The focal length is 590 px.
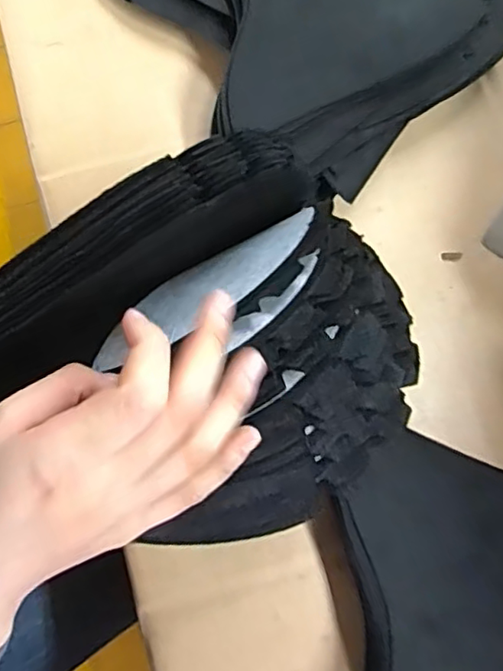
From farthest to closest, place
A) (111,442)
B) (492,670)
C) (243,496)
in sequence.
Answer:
(492,670)
(243,496)
(111,442)

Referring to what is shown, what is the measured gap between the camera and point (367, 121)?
41.1cm

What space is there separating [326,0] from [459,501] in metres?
0.346

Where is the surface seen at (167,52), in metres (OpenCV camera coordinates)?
(-0.067, -0.233, 0.445)

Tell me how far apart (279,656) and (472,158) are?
0.366m

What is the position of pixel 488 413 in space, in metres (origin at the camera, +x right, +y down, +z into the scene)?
(0.156, 0.046, 0.435)

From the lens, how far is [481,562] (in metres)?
0.393

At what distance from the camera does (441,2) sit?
1.324ft

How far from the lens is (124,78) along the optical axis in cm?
44.3

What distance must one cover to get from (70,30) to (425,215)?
1.059ft

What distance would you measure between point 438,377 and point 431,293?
5.9cm

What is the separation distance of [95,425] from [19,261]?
0.092 m

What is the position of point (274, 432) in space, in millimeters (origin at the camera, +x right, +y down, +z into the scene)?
(9, 39, 270)

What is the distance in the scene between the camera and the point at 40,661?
524 millimetres

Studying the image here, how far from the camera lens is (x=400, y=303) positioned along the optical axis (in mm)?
303

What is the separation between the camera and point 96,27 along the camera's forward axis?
444mm

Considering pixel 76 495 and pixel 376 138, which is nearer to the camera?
pixel 76 495

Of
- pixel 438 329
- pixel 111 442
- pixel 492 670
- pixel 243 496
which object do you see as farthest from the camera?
pixel 438 329

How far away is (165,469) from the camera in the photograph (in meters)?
0.242

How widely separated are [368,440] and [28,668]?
1.318ft

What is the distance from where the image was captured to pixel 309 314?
273 millimetres

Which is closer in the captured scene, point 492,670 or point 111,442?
point 111,442

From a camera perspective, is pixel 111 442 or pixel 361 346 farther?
pixel 361 346
